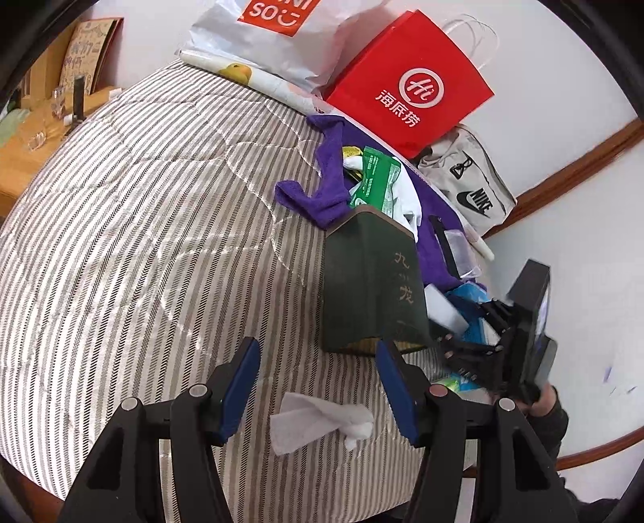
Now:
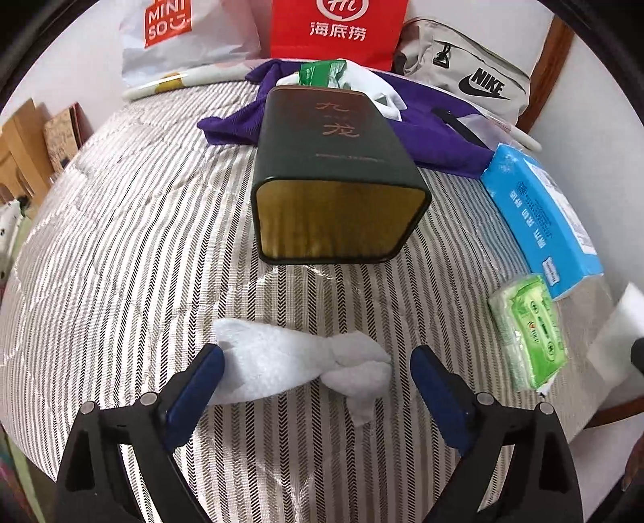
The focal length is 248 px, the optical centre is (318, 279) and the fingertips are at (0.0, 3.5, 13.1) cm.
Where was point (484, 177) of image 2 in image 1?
[444, 295]
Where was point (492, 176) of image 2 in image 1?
[450, 297]
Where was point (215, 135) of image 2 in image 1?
[289, 200]
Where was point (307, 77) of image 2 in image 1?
[368, 168]
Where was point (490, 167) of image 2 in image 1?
[452, 292]
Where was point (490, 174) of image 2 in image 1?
[450, 296]
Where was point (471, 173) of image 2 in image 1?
[438, 291]
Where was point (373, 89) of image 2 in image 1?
[407, 202]
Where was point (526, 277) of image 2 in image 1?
[450, 379]
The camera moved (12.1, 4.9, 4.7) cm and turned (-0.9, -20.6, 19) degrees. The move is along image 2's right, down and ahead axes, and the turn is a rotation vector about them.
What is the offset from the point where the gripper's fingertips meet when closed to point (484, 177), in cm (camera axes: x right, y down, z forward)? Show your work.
Match in image 1: (444, 295)
Lens distortion: too large to triangulate
Depth ≈ 21.1 cm
Right of the camera ≈ 18.2 cm
Down from the camera ≈ -11.3 cm
From the fingertips = (right, down, depth) − fingertips = (18.2, -11.3, 21.1) − (0.0, 3.5, 13.1) = (18.2, -14.8, 8.0) cm
Between the fingers? no
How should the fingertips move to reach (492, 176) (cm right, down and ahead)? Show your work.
Match in image 1: (450, 297)
Lens distortion: too large to triangulate
Depth ≈ 19.7 cm
Right of the camera ≈ 18.5 cm
Down from the camera ≈ -11.0 cm
From the fingertips = (right, down, depth) − fingertips = (18.5, -11.0, 19.7) − (0.0, 3.5, 13.1) = (18.5, -14.5, 6.6) cm
Between the fingers? no
